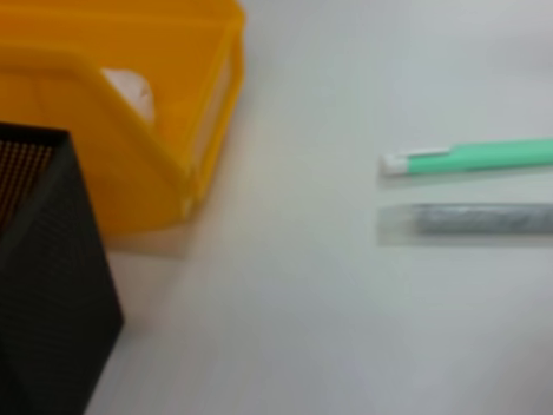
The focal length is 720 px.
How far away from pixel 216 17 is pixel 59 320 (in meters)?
0.206

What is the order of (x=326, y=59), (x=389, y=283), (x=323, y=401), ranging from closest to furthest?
(x=323, y=401) → (x=389, y=283) → (x=326, y=59)

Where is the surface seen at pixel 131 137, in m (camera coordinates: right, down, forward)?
(-0.061, -0.030, 0.301)

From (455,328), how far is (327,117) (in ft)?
0.528

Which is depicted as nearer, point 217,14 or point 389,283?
point 389,283

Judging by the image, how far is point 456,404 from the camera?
29.2cm

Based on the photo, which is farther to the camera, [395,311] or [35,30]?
[35,30]

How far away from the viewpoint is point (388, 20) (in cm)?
50.7

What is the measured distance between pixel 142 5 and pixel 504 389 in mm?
269

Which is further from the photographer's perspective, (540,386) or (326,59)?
(326,59)

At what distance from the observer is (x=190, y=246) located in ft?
1.169

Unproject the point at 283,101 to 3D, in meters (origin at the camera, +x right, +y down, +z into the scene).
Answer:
(0.004, -0.065, 0.441)

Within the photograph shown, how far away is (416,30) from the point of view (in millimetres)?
497

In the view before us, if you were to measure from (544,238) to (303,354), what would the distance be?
0.135 metres

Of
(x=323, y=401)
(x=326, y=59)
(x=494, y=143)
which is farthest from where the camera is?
(x=326, y=59)

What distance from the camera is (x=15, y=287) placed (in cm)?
22.5

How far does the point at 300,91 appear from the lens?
44.9 centimetres

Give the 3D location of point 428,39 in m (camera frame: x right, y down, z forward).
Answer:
(0.102, -0.114, 0.488)

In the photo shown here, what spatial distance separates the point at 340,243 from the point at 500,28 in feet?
0.754

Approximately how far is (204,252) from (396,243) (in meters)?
0.095

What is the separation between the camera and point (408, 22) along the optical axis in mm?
504

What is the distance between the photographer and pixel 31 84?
0.290 metres

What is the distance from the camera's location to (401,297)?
1.087ft
